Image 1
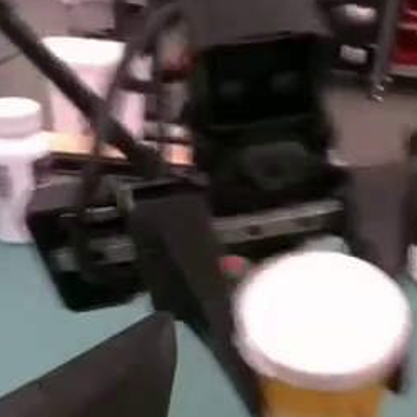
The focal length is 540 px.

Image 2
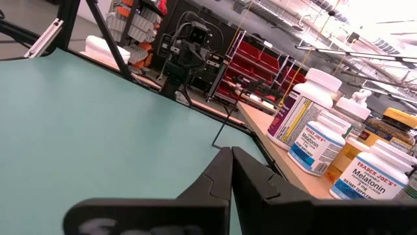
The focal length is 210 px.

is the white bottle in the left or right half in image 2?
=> Right
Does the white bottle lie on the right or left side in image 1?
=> Left
